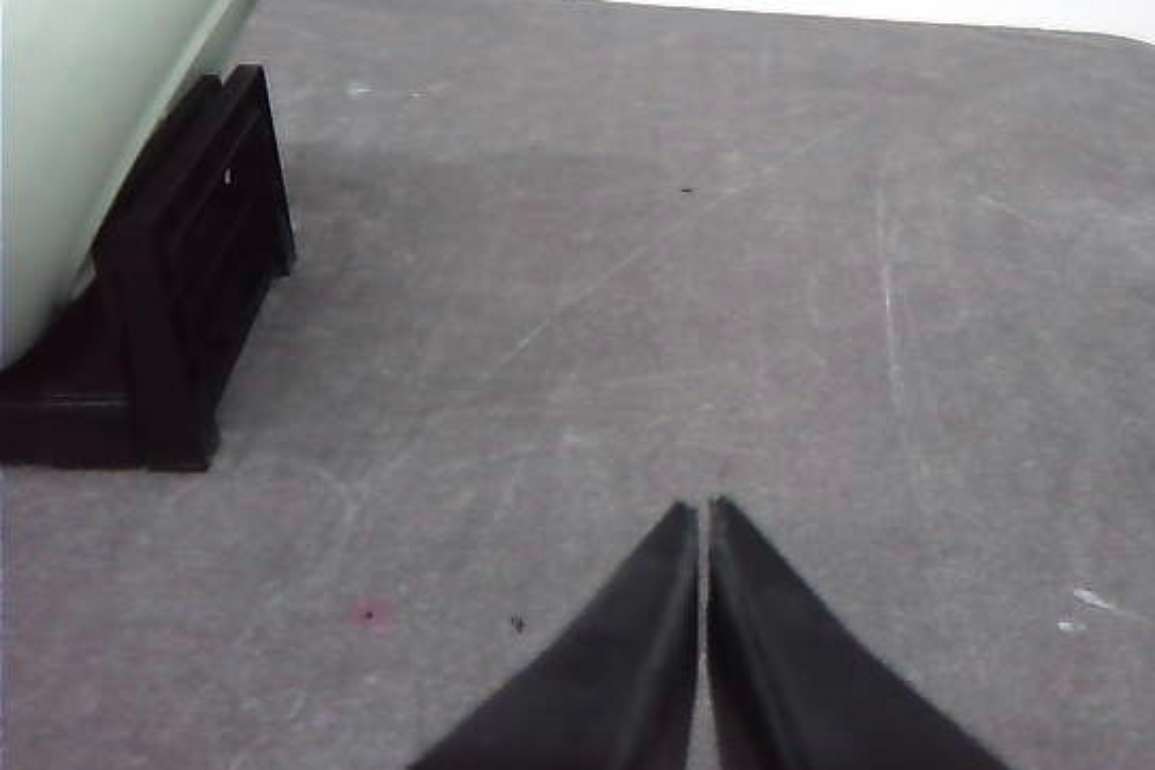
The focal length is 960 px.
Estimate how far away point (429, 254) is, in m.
0.384
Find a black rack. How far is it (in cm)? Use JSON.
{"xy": [120, 385], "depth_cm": 26.6}
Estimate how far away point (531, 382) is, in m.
0.323
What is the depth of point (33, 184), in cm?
20.2
